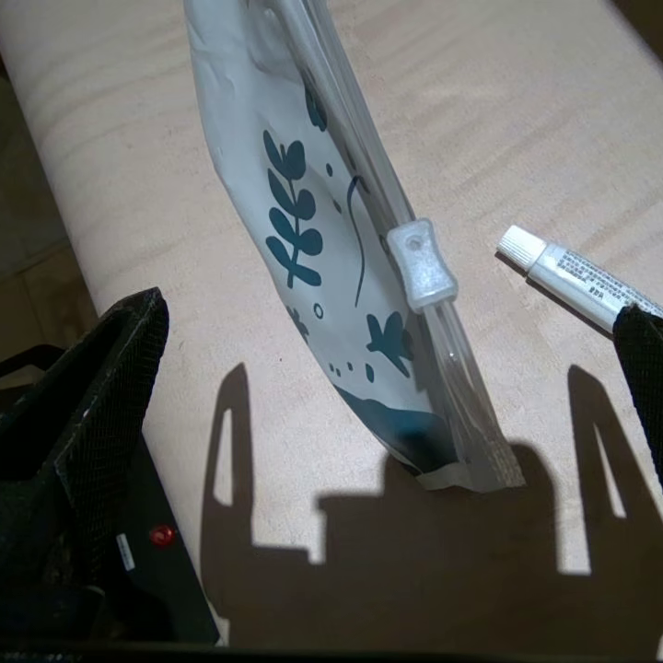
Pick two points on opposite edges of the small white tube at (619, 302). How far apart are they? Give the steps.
True size ≈ 1.6 cm
Edge pixels: (601, 331), (630, 286)
Apparent size = √((630 - 601)² + (331 - 286)²) = 54 px
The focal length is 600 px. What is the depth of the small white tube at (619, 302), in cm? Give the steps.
Depth = focal length · true size / apparent size = 600 · 1.6 / 54 = 17.8 cm
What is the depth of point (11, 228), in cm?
113.8
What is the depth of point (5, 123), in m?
1.223
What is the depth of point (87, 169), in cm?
22.4
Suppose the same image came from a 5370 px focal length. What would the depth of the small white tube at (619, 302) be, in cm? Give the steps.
Depth = focal length · true size / apparent size = 5370 · 1.6 / 54 = 159.1 cm
